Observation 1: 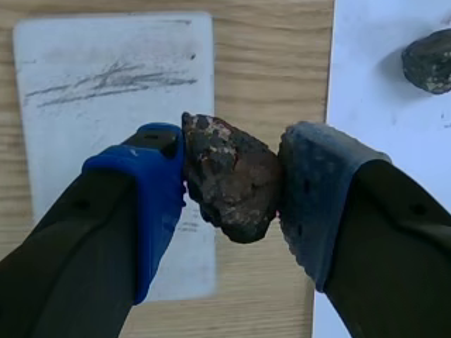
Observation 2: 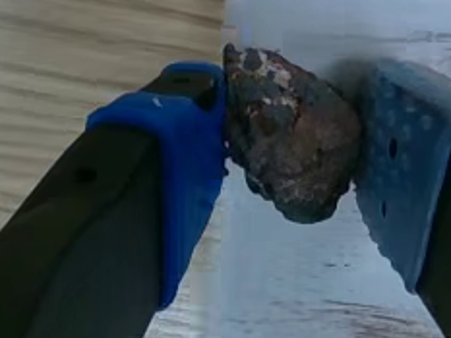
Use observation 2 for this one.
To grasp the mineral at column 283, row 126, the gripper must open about 25 millimetres.
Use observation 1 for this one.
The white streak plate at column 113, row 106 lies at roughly 176 millimetres from the camera.
